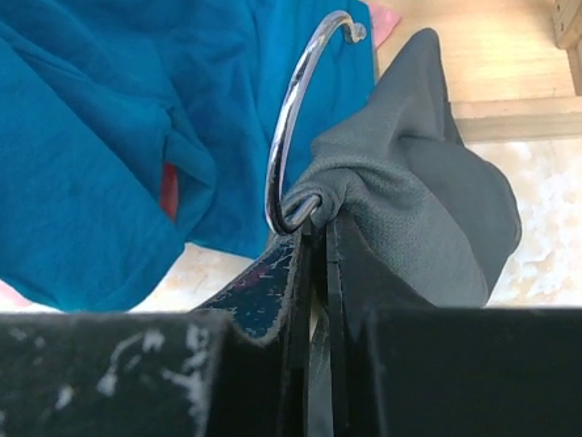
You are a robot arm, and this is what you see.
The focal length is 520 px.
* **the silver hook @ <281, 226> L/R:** Left.
